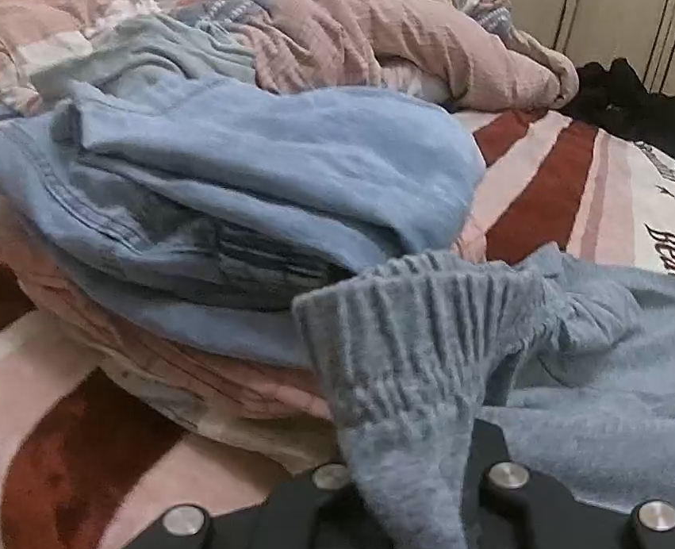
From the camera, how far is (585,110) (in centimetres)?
103.3

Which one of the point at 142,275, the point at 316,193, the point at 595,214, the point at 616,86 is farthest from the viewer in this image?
the point at 616,86

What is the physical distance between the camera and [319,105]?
27.0cm

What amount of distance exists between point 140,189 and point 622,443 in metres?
0.24

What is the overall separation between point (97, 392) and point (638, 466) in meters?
0.27

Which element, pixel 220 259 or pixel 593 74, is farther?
pixel 593 74

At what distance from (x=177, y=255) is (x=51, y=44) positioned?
0.74 metres

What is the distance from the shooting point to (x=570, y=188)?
0.59 m

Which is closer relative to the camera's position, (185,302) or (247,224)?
(247,224)

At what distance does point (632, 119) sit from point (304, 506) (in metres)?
1.20

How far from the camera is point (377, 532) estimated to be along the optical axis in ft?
0.25

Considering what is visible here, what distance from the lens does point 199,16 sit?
2.277ft

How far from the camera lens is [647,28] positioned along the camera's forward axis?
5.010ft

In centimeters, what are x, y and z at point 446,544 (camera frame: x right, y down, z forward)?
(1.6, 4.3, 6.7)

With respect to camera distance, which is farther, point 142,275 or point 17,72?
point 17,72

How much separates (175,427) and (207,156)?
0.426 ft

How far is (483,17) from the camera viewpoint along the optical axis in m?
1.09

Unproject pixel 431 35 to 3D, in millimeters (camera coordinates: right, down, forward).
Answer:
(154, -420, 768)

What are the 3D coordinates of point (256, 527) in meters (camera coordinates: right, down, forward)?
(-0.015, 0.042, 0.072)

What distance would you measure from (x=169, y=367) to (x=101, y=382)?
2.37 inches

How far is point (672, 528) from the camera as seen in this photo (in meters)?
0.06

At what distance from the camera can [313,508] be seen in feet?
0.25

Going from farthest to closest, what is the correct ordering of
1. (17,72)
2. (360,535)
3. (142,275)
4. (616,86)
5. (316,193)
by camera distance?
1. (616,86)
2. (17,72)
3. (142,275)
4. (316,193)
5. (360,535)
